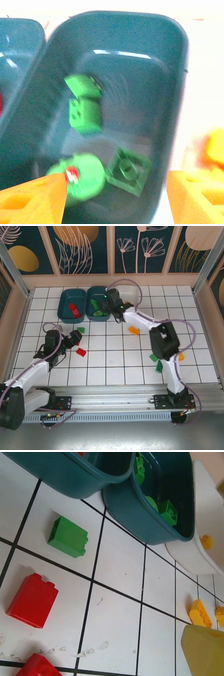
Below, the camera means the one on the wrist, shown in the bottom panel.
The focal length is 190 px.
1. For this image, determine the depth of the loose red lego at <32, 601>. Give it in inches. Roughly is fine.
approx. 6 inches
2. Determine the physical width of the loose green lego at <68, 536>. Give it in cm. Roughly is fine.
approx. 4 centimeters
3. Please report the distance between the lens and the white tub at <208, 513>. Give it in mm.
approx. 473 millimeters
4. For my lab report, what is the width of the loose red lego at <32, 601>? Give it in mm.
approx. 33 millimeters
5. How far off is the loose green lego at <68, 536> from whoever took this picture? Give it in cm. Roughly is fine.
approx. 20 centimeters
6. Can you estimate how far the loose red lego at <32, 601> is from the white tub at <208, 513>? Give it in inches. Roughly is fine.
approx. 20 inches
